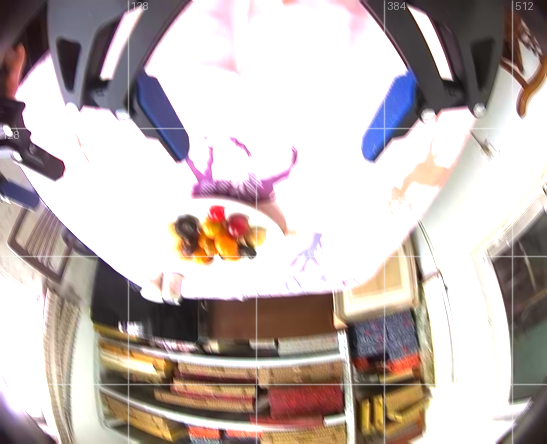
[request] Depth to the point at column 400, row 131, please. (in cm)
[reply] 7.4 centimetres
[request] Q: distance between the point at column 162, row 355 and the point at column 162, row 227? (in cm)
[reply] 129.8 centimetres
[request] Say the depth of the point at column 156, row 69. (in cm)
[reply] 15.4 centimetres
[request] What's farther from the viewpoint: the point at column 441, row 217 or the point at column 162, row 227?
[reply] the point at column 441, row 217
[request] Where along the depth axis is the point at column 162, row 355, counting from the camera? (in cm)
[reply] 106.8 centimetres
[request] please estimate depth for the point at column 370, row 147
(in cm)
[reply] 10.0 centimetres
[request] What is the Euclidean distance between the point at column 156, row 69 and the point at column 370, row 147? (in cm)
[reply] 22.1 centimetres
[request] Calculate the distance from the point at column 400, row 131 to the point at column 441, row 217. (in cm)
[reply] 143.8 centimetres
